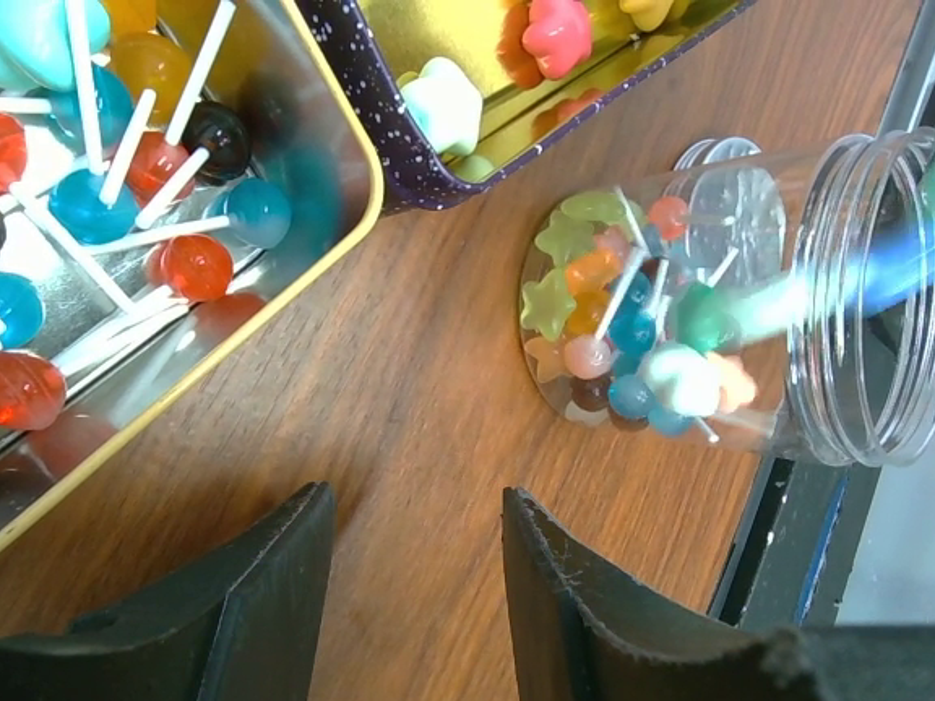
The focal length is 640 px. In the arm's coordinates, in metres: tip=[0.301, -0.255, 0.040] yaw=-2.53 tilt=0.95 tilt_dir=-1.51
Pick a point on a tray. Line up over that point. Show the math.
Tray: at (270, 73)
Where the gripper would land: (354, 477)
Offset right in the image ≈ -0.037 m
Offset up in the image ≈ 0.085 m
Image right, in the arm's axes = (cos(yaw), sin(yaw)) = (cos(-2.53), sin(-2.53)) = (-0.819, -0.574)
Image up, in the arm's axes = (-sin(yaw), cos(yaw)) = (0.574, -0.819)
Move = offset right · image right + offset up · image up = -0.037 · (-0.819, -0.574) + 0.085 · (0.574, -0.819) = (0.079, -0.048) m
Goal = tip + move = (0.301, -0.255) + (0.079, -0.048) = (0.380, -0.303) m
Distance to move = √(0.079² + (-0.048)²) = 0.092 m
Lined up to begin with (within 0.02 m)? 0.092 ≥ 0.02, so no
